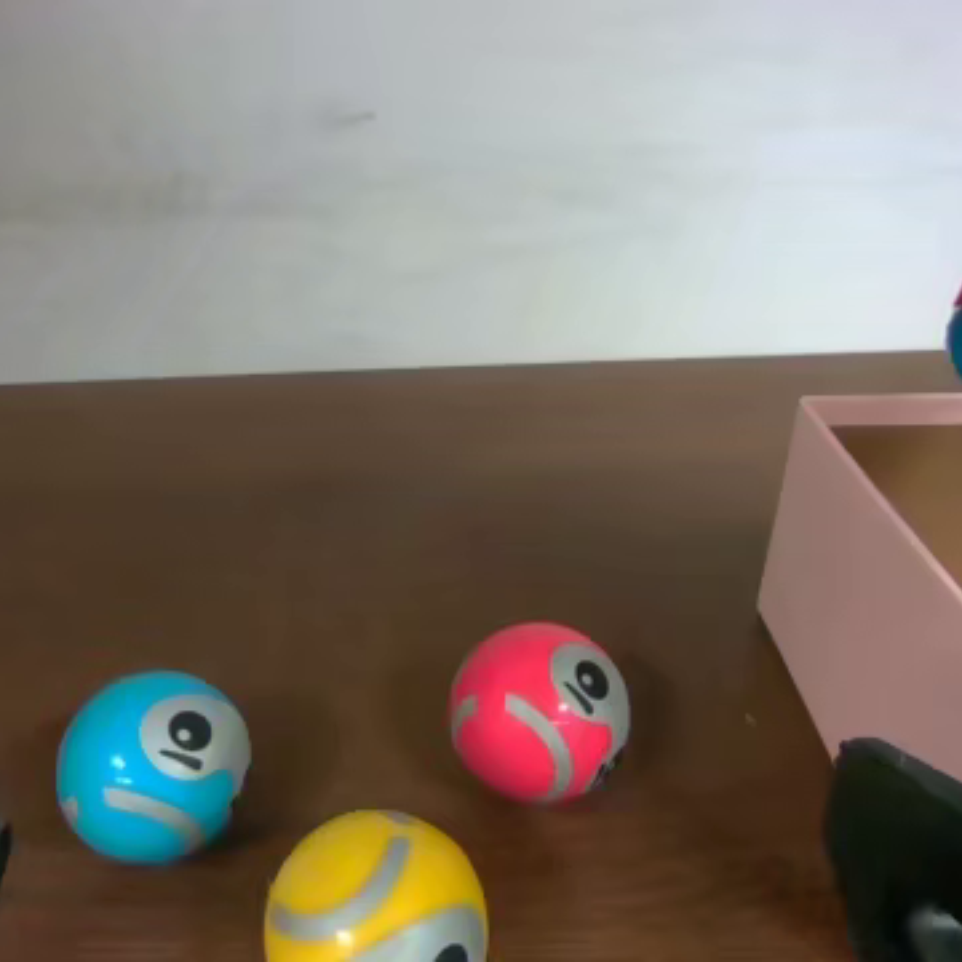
If the photo were rotated 180 degrees, which side of the blue ball at pixel (x=156, y=752) would the yellow ball at pixel (x=375, y=899) be on, left or right? Answer: left
If this photo were flipped horizontally, would the blue ball at pixel (x=156, y=752) appear on the right or left side of the gripper? Answer: right
If rows were numbered upward starting from the bottom edge, which of the yellow ball at pixel (x=375, y=899) or the blue ball at pixel (x=156, y=752) would be in a lower-numbered row? Answer: the yellow ball
